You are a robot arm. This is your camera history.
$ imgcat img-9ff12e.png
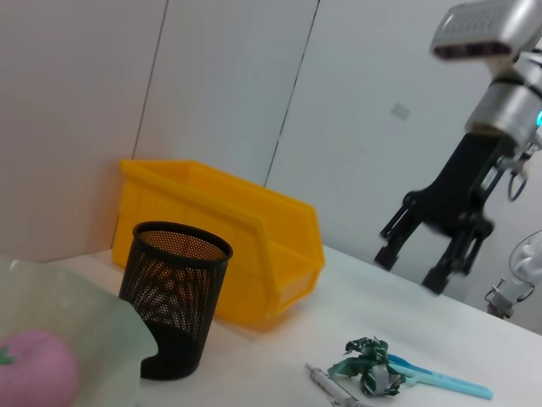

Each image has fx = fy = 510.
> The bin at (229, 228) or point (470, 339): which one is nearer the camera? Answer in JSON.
{"value": "bin at (229, 228)"}
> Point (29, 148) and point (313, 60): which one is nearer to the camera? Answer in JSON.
{"value": "point (29, 148)"}
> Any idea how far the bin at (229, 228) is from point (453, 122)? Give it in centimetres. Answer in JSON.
{"value_cm": 50.9}
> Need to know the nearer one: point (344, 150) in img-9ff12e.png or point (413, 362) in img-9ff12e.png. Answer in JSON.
{"value": "point (413, 362) in img-9ff12e.png"}
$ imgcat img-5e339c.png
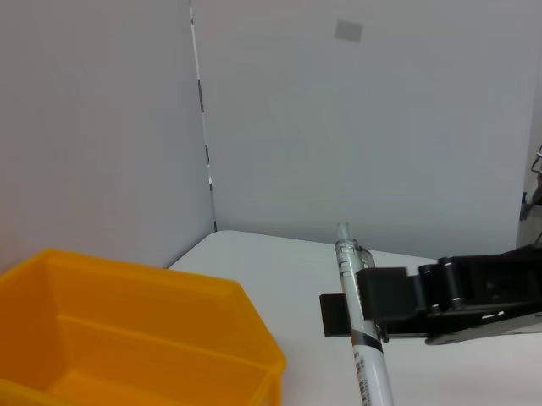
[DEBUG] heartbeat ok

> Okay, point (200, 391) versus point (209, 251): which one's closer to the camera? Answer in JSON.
{"value": "point (200, 391)"}
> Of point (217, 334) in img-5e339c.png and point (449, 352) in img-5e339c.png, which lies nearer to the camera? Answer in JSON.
{"value": "point (217, 334) in img-5e339c.png"}
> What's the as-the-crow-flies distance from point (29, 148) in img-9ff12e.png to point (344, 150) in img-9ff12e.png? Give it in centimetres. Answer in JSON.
{"value_cm": 57.0}
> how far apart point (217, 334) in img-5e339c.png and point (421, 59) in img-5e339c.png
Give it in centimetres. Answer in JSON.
{"value_cm": 38.3}
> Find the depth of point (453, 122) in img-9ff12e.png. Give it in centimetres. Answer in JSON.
{"value_cm": 84.7}
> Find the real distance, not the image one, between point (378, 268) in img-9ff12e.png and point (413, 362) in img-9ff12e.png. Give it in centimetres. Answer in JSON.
{"value_cm": 31.7}
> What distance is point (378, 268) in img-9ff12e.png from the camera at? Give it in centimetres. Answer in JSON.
{"value_cm": 87.0}
